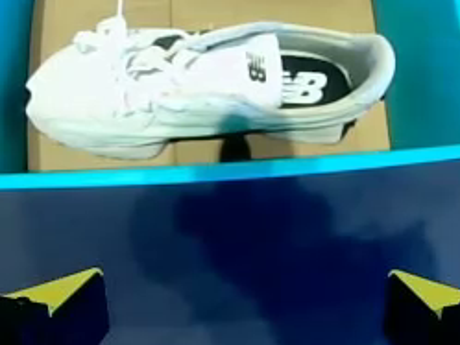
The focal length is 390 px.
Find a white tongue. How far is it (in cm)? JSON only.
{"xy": [244, 71], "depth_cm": 25.6}
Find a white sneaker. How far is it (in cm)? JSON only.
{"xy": [121, 93], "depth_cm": 26.0}
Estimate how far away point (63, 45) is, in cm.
33.8
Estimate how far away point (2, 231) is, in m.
0.320
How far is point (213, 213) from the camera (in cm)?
34.9
